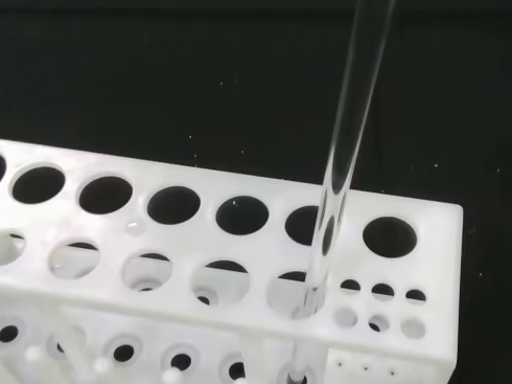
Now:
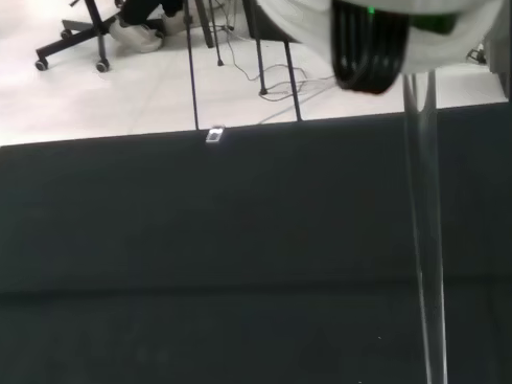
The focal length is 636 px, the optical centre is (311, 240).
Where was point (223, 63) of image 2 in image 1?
out of view
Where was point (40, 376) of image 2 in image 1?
out of view
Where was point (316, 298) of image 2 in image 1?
[137, 30]
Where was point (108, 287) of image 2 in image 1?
out of view
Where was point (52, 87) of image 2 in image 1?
out of view
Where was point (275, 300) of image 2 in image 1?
[78, 29]
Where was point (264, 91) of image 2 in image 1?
out of view
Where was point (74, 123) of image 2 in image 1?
out of view
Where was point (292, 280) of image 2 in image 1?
[104, 5]
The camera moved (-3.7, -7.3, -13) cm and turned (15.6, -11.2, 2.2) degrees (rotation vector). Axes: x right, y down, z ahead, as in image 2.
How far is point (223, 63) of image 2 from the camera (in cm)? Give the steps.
Same point in image 1: out of view, so can't triangulate
Estimated depth ≈ 295.3 cm
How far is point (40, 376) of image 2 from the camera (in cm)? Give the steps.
Same point in image 1: out of view, so can't triangulate
Estimated depth ≈ 60.1 cm
